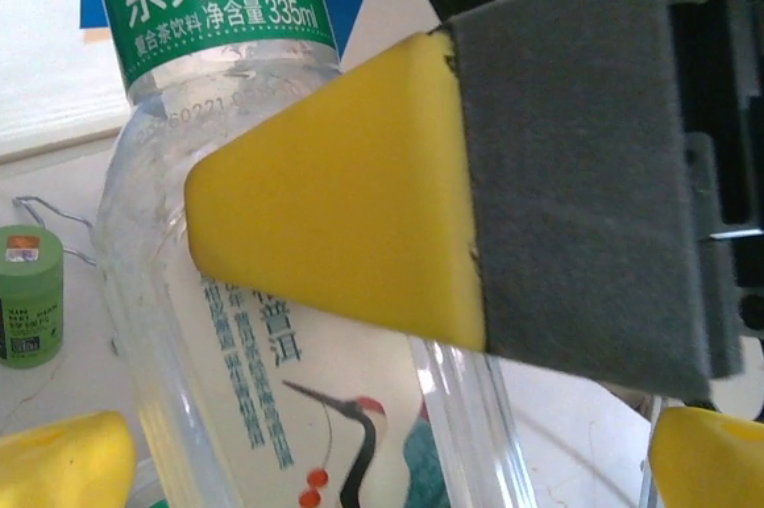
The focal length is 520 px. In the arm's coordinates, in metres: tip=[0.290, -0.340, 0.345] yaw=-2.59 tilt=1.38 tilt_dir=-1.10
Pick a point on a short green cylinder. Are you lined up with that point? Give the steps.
Short green cylinder: at (19, 296)
Spot straight below the gripper: (390, 436)
Gap right in the picture ≈ -0.172 m
Gap up in the picture ≈ 0.197 m
Picture right, in the arm's axes = (cos(yaw), sin(yaw)) = (cos(-2.59), sin(-2.59)) = (-0.852, -0.524)
Picture up, in the arm's axes = (-sin(yaw), cos(yaw)) = (0.524, -0.852)
Move = gap right · picture right + gap up · picture up = -0.172 · (-0.852, -0.524) + 0.197 · (0.524, -0.852) = (0.250, -0.078) m
New position = tip + move = (0.290, -0.340) + (0.250, -0.078) = (0.540, -0.418) m
Distance to move = √(0.250² + (-0.078)²) = 0.262 m
Lined up (within 0.02 m)? 0.262 ≥ 0.02, so no
